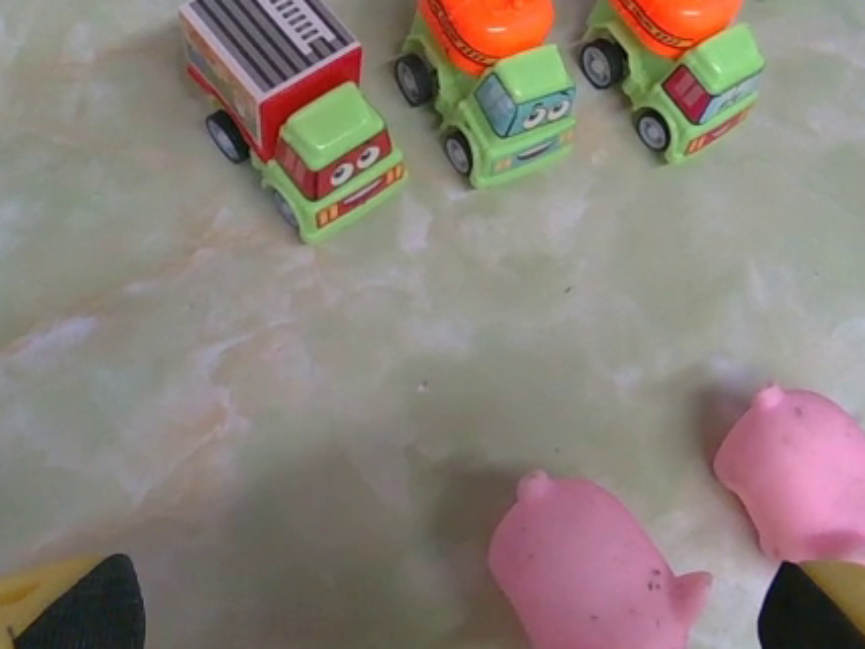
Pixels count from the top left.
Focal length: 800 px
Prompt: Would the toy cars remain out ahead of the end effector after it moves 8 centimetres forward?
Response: Yes

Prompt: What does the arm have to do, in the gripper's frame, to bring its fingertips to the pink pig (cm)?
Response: Right 2.5 centimetres, then down 4.5 centimetres, then forward 3.2 centimetres

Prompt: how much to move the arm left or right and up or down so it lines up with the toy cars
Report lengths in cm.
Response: Right 0.8 centimetres, then up 3.5 centimetres

